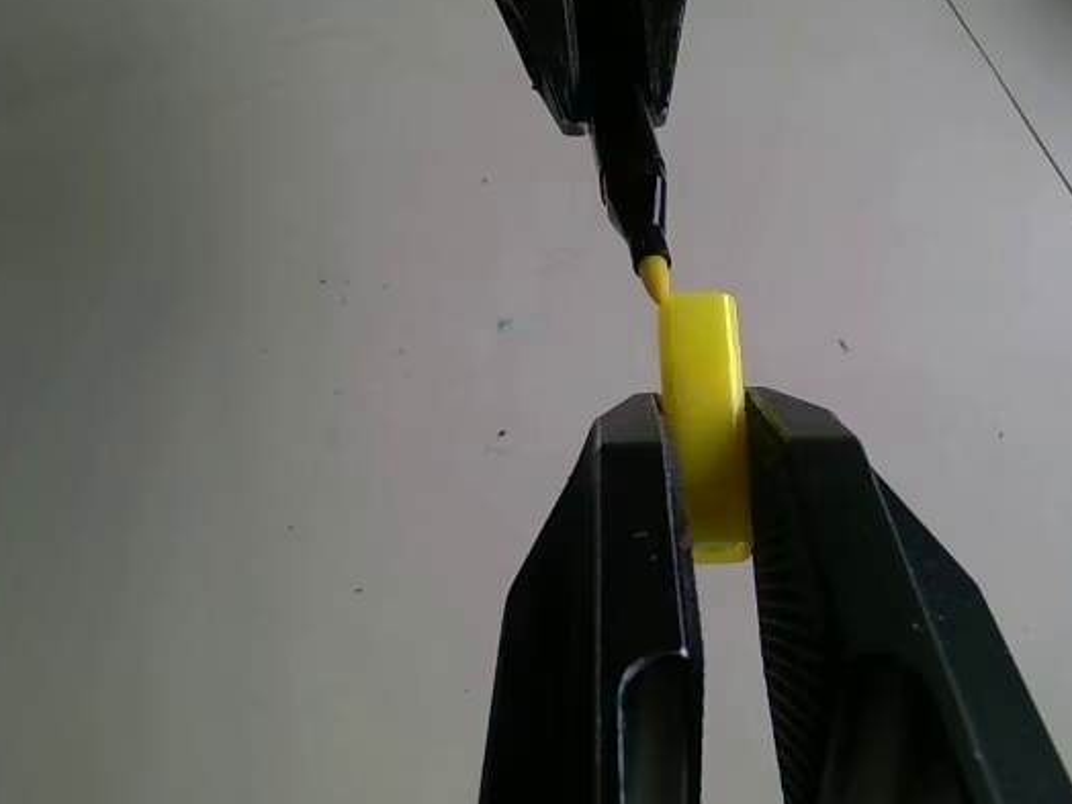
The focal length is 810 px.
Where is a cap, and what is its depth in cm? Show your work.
Pixel: (704, 424)
Edges: (697, 293), (714, 563)
Size in pixels = √((714 - 697)² + (563 - 293)²) = 271 px
Real size ≈ 3.2 cm
Distance = focal length × real size / size in pixels = 810 × 3.2 / 271 = 9.6 cm
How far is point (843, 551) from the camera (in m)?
0.065
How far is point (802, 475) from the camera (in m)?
0.072
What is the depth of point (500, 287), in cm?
24.5
